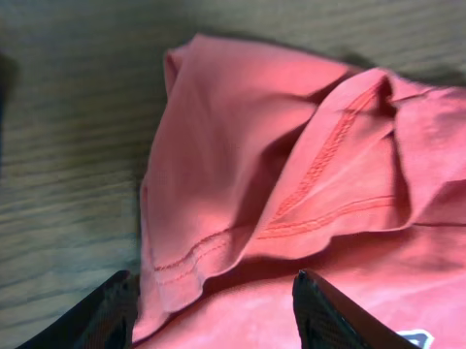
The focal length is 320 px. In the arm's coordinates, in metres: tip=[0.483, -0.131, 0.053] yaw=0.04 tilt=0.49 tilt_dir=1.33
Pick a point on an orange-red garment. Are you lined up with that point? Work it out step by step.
Orange-red garment: pixel (335, 169)
Where the gripper would land: (199, 253)
Offset right in the image ~ 0.062 m
Offset up in the image ~ 0.038 m
Image right, in the arm's axes = (cos(yaw), sin(yaw)) = (cos(0.04), sin(0.04)) = (0.999, 0.040)
Image up, in the arm's axes = (-sin(yaw), cos(yaw)) = (-0.040, 0.999)
Move = offset right * image right + offset up * image up = 0.062 * (0.999, 0.040) + 0.038 * (-0.040, 0.999) = (0.060, 0.040) m
Goal = tip + move = (0.483, -0.131) + (0.060, 0.040) = (0.543, -0.091) m
Length of the move = sqrt(0.060**2 + 0.040**2) = 0.072 m
Lined up (within 0.02 m)? 0.072 >= 0.02, so no
